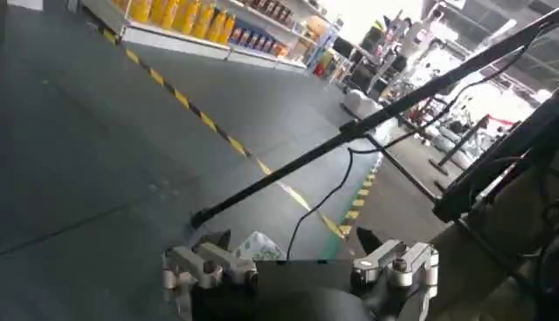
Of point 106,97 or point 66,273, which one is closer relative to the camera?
point 66,273

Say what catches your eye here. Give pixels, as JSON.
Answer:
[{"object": "dark pole", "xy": [367, 122]}]

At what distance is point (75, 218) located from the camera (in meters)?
0.598

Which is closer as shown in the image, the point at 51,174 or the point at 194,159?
the point at 51,174

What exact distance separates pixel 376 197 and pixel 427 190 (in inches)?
48.81

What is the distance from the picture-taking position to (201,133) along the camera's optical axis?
116.9 cm

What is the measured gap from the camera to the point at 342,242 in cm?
109.9

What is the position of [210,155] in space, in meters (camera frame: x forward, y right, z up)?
(1.086, -0.270, 0.039)

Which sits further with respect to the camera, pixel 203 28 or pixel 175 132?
pixel 203 28

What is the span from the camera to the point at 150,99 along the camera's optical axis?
45.78 inches

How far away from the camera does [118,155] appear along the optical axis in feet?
2.662

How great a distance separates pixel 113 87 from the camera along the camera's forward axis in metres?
1.067

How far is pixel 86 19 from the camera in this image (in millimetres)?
1408

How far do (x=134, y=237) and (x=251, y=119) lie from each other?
3.548 ft

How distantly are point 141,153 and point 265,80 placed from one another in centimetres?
181.1

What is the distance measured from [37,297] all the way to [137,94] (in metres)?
0.848

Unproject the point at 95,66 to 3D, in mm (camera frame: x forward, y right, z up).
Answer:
(1116, -730, 387)

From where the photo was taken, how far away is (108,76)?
1.112 meters
